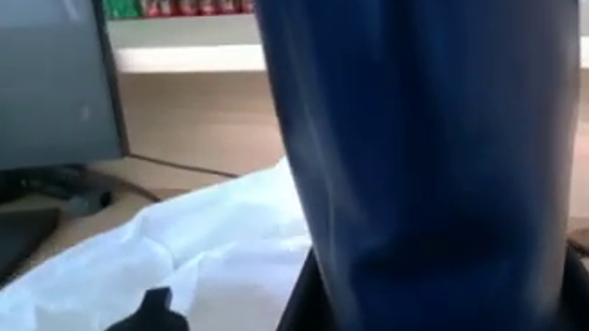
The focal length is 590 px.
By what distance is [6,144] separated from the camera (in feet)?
1.573

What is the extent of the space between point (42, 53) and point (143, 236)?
25.1 centimetres

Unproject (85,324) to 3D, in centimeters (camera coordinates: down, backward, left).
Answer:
(5.7, -21.8, 7.3)

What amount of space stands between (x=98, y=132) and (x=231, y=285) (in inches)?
9.08

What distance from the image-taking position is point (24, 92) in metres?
0.466

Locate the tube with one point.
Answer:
(427, 121)

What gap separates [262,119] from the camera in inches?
21.84

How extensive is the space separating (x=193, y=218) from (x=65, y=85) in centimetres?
23.6

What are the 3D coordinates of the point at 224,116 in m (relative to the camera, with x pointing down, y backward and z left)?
(-0.045, -0.566, 0.063)

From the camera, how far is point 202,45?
423 millimetres

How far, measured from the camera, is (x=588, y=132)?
16.87 inches

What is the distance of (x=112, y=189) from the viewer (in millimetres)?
632

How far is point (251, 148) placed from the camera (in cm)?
57.5

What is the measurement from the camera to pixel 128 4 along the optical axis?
173.8 centimetres
